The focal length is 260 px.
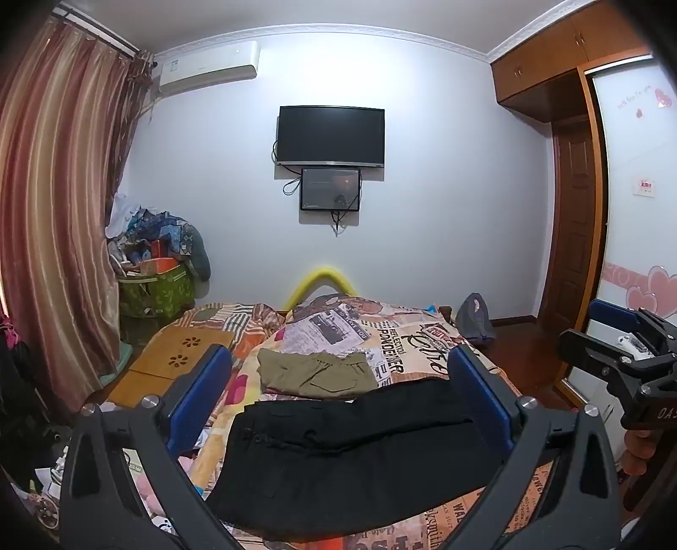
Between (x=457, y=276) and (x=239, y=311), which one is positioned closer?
(x=239, y=311)

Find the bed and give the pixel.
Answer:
(427, 343)

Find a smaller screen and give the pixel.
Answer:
(330,189)

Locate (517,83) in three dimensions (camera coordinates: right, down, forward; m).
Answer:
(1.372, -1.464, 1.232)

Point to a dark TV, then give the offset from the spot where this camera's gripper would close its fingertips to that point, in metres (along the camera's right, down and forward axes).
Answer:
(331,135), offset (-0.053, -0.956, 1.441)

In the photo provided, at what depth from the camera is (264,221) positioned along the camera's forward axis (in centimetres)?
175.1

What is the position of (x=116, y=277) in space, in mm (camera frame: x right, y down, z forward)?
(-1515, 28, 1277)

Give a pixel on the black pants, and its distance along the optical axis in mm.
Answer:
[360, 448], 400 mm

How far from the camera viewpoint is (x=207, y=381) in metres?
0.088

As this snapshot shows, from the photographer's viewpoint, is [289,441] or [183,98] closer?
[289,441]

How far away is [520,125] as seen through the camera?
164.4 cm

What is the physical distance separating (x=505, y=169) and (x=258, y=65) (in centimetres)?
215.8

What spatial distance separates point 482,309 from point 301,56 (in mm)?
2410

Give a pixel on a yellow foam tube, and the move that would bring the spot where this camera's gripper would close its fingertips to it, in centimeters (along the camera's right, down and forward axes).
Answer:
(320, 281), offset (-13.9, 2.2, 173.6)

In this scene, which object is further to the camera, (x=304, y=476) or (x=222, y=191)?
(x=222, y=191)

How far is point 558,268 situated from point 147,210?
3.475m

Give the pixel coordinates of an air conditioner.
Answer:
(210, 65)

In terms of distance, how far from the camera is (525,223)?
1.877 m

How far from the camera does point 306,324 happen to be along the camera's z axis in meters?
0.985

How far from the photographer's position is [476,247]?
1.903m

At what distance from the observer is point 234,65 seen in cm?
130.9

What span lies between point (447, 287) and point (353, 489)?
188.6cm

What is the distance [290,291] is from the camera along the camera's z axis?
1.892 m
